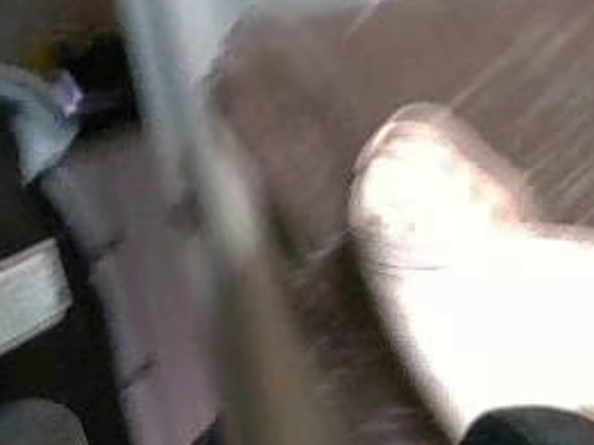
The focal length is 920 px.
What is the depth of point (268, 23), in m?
0.35
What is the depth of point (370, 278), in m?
0.34
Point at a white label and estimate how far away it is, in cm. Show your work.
Position in the image: (19, 298)
Edges: (1, 261), (35, 335)
Size in pixels = √((35 - 1)² + (335 - 261)²) = 81 px
Real size ≈ 5.0 cm
Depth = focal length · real size / size in pixels = 920 · 5.0 / 81 = 56.8 cm
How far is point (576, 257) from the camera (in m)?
0.36
